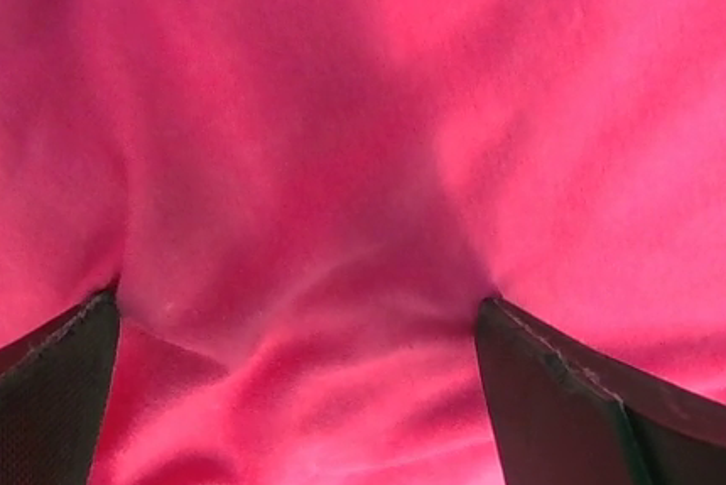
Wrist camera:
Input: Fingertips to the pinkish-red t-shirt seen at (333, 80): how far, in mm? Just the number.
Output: 52
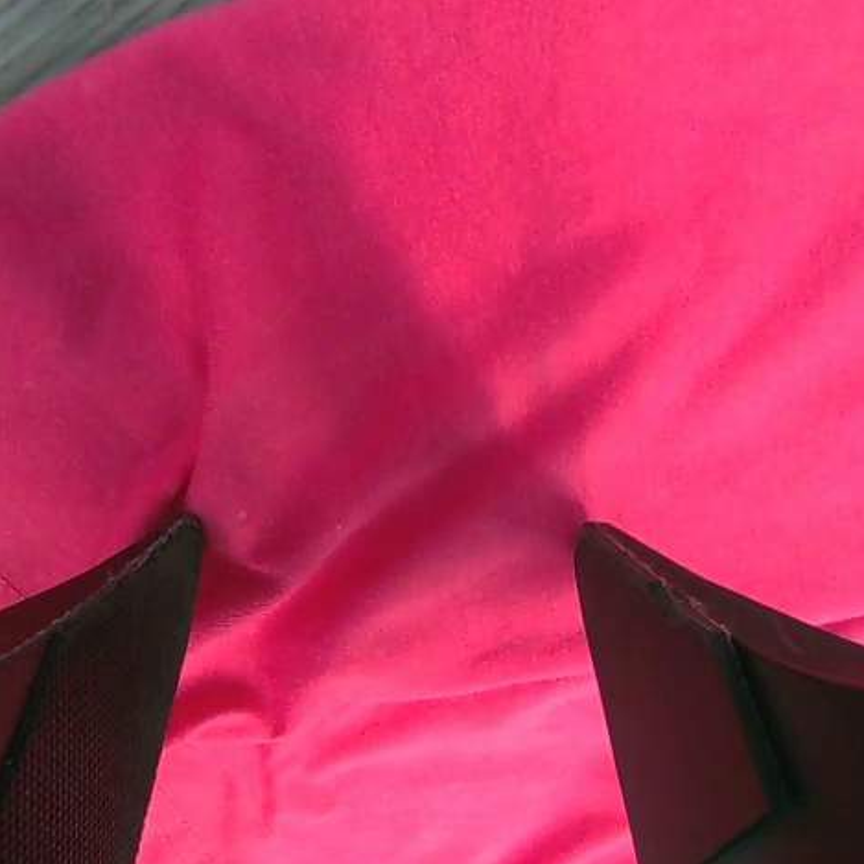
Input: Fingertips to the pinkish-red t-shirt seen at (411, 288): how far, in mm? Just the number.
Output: 51
